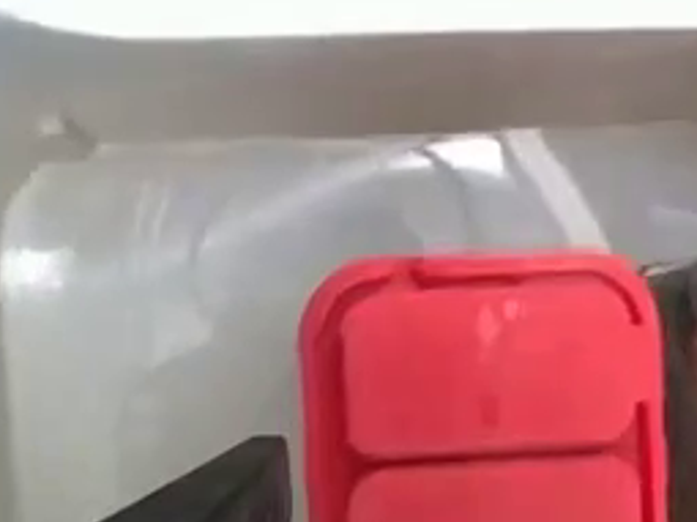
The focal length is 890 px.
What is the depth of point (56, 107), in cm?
15.7
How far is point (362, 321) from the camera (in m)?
0.113
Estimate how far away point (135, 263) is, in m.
0.189
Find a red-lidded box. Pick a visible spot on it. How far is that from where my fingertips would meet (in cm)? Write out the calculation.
Where the fingertips would meet: pixel (558, 475), depth ≈ 10.9 cm
Red-lidded box: pixel (490, 498), depth ≈ 11.4 cm
Forward = object depth - fingertip depth = 11.4 - 10.9 = 0.5 cm
Right of the fingertips ≈ -0.8 cm
Down from the fingertips ≈ 0.4 cm
Straight-line distance = √(forward² + right² + down²) = √(0.5² + (-0.8)² + 0.4²) = 1.0 cm
